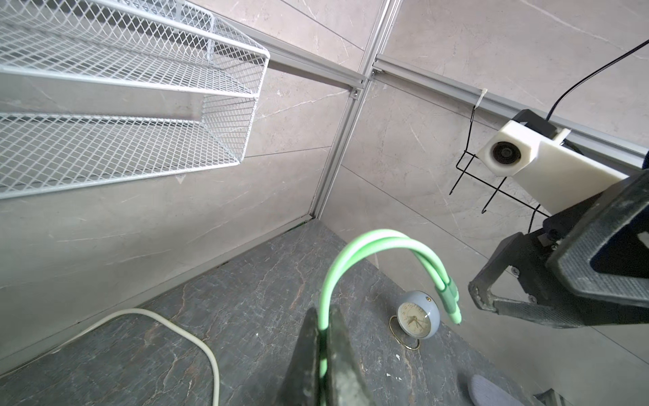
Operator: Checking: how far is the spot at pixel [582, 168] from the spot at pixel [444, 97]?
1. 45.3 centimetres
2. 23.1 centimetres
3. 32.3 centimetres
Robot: 1.
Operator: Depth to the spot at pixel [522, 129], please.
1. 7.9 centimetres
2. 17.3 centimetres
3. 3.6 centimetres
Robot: 2.
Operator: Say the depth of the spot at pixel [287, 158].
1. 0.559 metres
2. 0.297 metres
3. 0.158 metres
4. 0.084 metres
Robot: 1.
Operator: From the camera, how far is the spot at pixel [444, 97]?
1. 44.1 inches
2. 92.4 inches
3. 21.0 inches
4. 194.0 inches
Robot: 3.
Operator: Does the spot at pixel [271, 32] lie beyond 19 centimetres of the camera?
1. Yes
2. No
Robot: 1.
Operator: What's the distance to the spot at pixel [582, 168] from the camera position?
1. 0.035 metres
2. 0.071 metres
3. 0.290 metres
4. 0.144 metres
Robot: 4.
